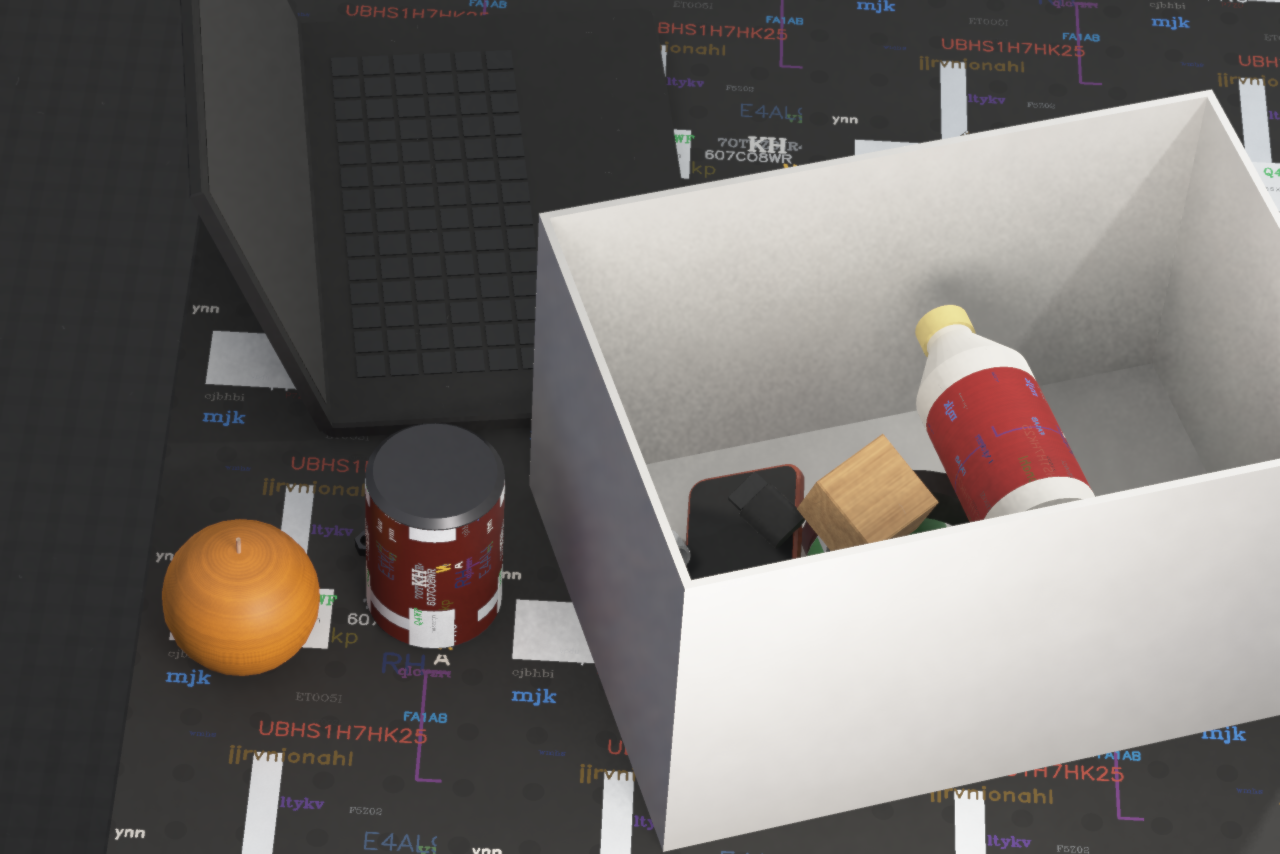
Question: Find the depth of the can near <434, 535>.
Answer: 2.12 metres

Question: In terms of distance from the camera, by what margin does pixel <416, 77> exceed the bottle near <991, 422>?
Answer: 0.37 metres

Question: Could you estimate how far pixel <450, 385> is from the camera?
Answer: 2.31 metres

Question: Depth estimate for pixel <138, 125>, please.
Answer: 3.75 metres

Question: Is the block near <867, 499> in excess of 4.1 metres from the lens?
Answer: no

